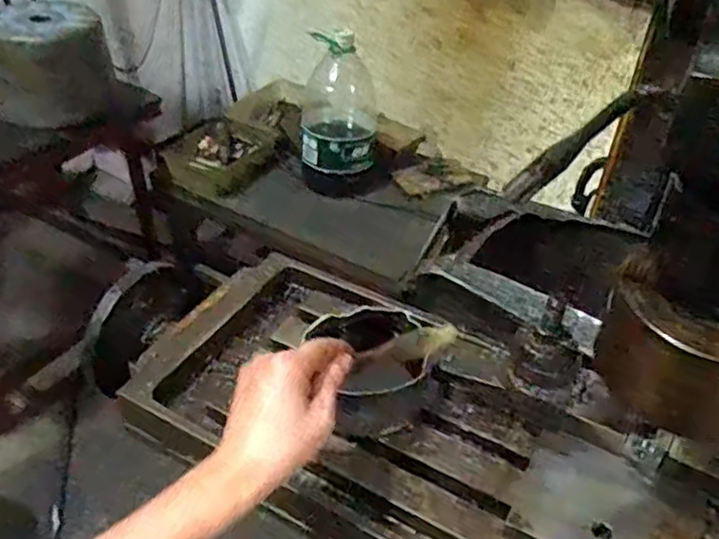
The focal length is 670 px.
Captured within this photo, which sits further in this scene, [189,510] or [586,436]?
[586,436]

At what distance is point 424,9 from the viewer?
1.69m

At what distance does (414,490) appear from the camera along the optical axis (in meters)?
0.52

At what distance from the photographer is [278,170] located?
1.64 m

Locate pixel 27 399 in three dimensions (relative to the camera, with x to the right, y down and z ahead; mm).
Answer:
(-817, 318, 1639)

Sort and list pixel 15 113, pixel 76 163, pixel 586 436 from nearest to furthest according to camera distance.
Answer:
pixel 586 436, pixel 15 113, pixel 76 163

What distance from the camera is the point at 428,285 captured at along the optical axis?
721mm

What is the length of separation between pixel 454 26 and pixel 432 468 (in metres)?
1.39

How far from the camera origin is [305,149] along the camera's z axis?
1.57 meters

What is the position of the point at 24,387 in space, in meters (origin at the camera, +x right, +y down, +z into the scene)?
(-0.823, 0.290, 1.636)

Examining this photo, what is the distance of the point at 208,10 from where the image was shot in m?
2.13

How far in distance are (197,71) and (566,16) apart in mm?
1245

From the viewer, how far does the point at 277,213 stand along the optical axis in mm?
1670

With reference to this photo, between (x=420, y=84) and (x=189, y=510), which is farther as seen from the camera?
(x=420, y=84)

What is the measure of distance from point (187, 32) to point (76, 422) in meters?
1.22

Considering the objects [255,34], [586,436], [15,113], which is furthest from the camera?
[255,34]

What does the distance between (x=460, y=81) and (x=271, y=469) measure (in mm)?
1554

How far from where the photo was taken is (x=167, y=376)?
2.012 ft

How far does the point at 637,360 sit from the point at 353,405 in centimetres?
22.7

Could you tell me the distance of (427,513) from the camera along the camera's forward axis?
1.662ft

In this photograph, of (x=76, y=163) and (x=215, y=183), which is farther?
(x=76, y=163)

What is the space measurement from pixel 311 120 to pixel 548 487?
3.939ft

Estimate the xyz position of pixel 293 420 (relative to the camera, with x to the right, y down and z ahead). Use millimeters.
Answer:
(-41, 95, 418)
